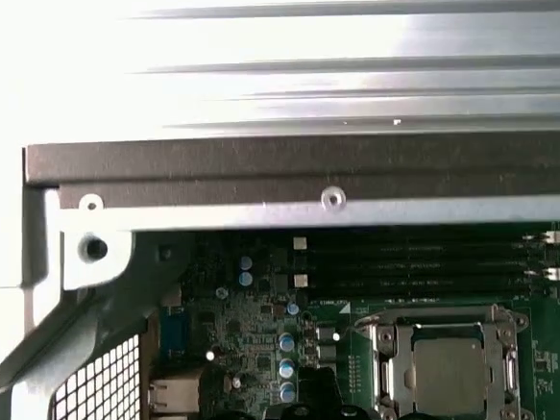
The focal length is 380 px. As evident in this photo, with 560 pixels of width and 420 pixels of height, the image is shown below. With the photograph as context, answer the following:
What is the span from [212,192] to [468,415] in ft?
0.709

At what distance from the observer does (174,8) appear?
260 mm

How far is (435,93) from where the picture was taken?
256mm

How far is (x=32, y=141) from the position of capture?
7.9 cm

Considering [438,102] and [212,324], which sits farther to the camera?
[438,102]

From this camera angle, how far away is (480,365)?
210mm

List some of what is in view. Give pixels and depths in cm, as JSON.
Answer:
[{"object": "cpu cover", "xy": [447, 323], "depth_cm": 21.6}]

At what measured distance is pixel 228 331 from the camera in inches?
8.71

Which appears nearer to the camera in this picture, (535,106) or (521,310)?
(521,310)

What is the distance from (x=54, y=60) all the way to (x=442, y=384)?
0.320 m

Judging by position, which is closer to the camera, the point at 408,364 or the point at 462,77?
the point at 408,364

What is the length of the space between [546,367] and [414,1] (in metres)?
0.247

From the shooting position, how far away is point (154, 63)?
10.18 inches

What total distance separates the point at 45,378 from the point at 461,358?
0.204 m

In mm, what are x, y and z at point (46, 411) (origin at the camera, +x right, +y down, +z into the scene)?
(-57, 49, 91)

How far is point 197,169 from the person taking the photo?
0.255 feet

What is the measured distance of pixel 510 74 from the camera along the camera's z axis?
25.5 centimetres

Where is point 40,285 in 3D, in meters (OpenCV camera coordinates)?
(-0.051, 0.016, 0.080)
